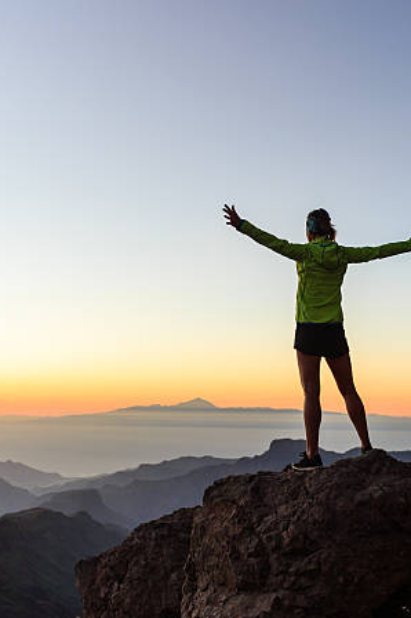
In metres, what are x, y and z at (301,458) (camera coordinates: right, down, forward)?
(1.18, 1.83, 7.52)

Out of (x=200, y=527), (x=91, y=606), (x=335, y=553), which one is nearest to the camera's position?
(x=335, y=553)

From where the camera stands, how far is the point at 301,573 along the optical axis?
249 inches

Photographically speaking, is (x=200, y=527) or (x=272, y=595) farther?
(x=200, y=527)

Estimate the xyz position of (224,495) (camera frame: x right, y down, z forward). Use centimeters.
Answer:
(23, 231, 760)

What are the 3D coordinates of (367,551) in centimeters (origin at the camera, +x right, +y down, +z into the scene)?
(162, 242, 621)

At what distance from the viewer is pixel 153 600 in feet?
28.7

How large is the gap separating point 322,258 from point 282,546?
10.6ft

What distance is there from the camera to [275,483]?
725cm

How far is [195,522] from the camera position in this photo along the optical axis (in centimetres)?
791

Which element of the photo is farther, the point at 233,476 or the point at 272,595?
the point at 233,476

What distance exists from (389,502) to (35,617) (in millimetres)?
82756

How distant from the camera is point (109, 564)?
962cm

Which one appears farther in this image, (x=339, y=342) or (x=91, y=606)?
(x=91, y=606)

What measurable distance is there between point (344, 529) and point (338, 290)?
2.70 metres

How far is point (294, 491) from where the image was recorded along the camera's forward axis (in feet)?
22.7

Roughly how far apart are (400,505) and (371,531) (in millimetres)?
402

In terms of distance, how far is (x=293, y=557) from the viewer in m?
6.46

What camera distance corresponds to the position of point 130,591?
29.5 feet

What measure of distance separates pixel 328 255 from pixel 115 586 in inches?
235

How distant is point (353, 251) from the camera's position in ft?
23.7

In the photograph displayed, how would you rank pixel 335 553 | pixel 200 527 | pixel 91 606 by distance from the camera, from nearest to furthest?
1. pixel 335 553
2. pixel 200 527
3. pixel 91 606

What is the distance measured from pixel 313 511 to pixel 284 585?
792 mm
